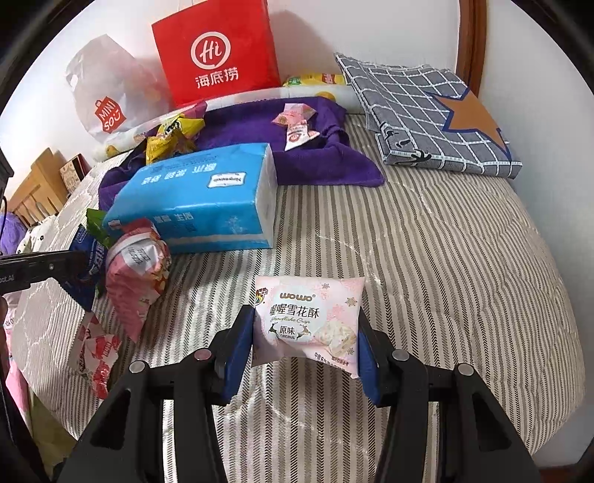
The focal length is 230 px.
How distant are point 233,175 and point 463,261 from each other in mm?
203

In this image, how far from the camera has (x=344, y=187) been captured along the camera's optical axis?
0.744 ft

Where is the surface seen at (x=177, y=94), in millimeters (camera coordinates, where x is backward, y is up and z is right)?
(-350, 339, -266)

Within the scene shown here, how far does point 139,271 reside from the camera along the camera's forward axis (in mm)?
125

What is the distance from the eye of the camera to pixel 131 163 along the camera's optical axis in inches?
11.06

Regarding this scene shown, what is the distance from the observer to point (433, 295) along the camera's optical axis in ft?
0.496

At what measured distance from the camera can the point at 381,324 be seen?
14.3cm

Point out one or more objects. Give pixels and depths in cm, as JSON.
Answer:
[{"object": "grey checked cloth", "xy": [427, 112], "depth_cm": 27.6}, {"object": "pink-white snowflake crisp packet", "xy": [308, 320], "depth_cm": 9.8}]

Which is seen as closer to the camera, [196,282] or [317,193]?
[196,282]

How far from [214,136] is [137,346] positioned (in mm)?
326

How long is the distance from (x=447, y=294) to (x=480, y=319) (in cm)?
3.9

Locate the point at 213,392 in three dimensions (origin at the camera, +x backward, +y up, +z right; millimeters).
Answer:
(-62, -46, -30)

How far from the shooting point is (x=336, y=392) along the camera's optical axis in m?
0.121

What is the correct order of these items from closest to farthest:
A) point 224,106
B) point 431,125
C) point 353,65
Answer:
1. point 431,125
2. point 353,65
3. point 224,106

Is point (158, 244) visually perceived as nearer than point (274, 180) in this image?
Yes

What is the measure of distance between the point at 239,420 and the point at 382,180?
9.71 inches

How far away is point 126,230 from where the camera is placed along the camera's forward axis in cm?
14.7

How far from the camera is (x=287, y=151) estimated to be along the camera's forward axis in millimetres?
206
